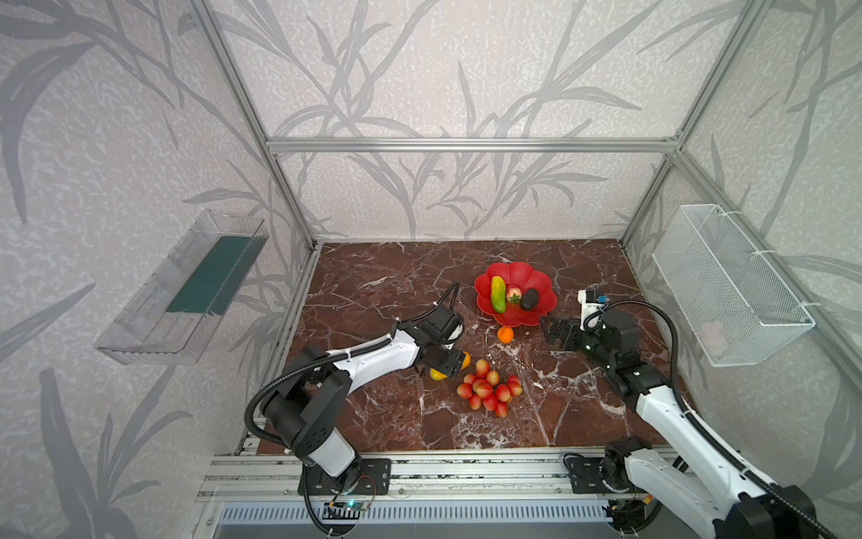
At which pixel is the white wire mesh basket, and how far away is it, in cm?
(732, 316), 78.8 cm
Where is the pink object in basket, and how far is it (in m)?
(711, 335), 0.753 m
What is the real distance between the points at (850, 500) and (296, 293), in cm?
139.8
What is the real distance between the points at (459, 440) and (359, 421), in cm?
25.5
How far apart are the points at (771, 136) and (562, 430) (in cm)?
81.2
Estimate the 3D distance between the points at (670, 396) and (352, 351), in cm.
52.7
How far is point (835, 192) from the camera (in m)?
0.600
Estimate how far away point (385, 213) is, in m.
1.183
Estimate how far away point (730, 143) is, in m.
0.816
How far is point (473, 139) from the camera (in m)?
0.972
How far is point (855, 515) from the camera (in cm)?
57.3
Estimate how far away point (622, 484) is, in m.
0.693
